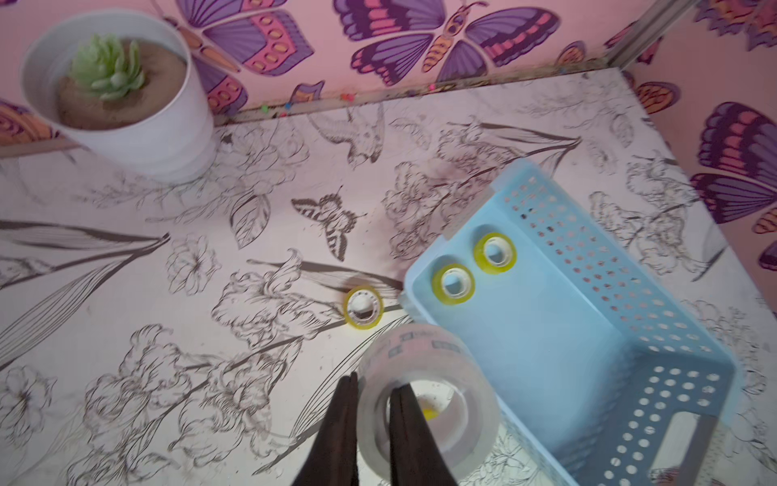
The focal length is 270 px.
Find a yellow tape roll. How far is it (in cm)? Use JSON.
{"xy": [495, 248], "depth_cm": 35.6}
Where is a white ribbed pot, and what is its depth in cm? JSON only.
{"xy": [166, 147], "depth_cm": 25.2}
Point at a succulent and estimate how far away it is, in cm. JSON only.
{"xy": [106, 73], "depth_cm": 22.9}
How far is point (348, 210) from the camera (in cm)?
34.7
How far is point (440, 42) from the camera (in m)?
0.380
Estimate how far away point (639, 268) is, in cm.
28.3
